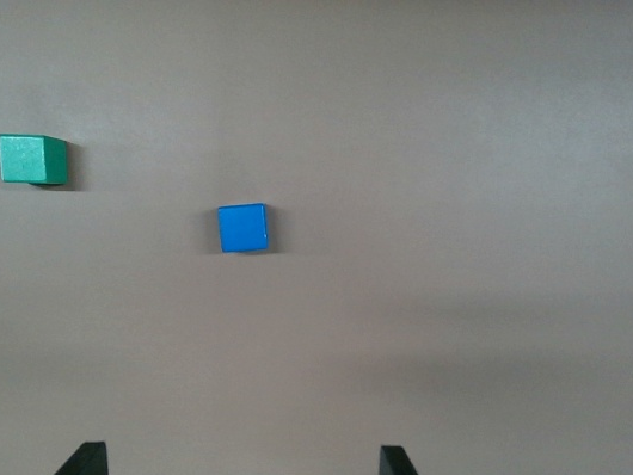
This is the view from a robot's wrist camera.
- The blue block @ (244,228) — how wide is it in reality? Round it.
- 5 centimeters
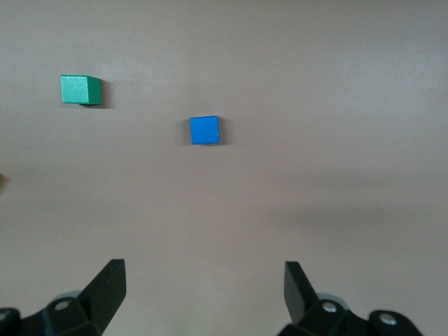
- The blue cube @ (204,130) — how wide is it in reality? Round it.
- 5 centimeters
